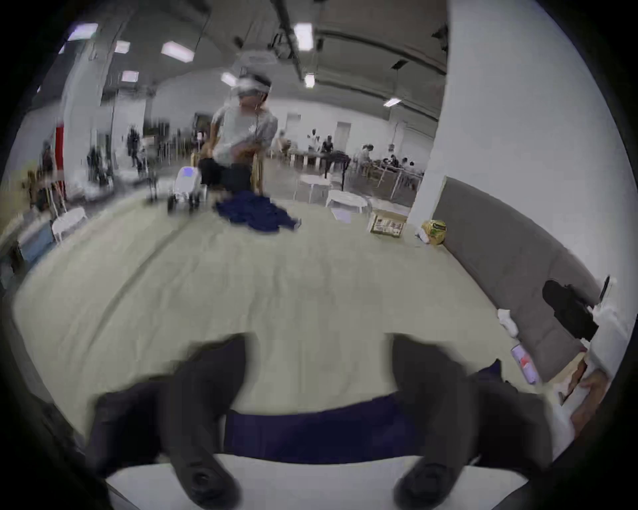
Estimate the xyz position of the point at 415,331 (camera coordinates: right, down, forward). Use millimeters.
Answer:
(232, 183, 394)

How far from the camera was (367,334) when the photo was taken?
36.9cm

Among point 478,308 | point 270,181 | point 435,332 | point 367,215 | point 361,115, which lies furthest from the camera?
point 361,115

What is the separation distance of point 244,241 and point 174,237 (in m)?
0.243

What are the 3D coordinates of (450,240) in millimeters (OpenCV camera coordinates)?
(721, -86, 883)

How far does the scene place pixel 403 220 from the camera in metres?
0.824

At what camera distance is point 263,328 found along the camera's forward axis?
0.330 metres

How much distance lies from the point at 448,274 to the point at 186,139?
9843 mm

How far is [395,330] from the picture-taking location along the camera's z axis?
1.279ft

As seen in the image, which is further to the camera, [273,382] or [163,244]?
[163,244]

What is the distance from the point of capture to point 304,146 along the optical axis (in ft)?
23.405

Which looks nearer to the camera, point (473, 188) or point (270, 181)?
point (473, 188)

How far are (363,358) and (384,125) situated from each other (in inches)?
350.64

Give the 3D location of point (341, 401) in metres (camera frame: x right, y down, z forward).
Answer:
(0.036, 0.233, 0.243)

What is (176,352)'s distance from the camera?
0.237 metres

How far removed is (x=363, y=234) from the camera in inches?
31.27

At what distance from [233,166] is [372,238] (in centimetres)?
101.6

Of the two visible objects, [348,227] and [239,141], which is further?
[239,141]

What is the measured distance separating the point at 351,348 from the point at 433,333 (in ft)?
0.767

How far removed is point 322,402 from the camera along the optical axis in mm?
237

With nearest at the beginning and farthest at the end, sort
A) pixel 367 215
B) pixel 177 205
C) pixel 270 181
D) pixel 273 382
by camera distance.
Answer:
1. pixel 273 382
2. pixel 177 205
3. pixel 367 215
4. pixel 270 181

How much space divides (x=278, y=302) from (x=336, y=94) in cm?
878.5

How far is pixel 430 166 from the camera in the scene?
1.273 m
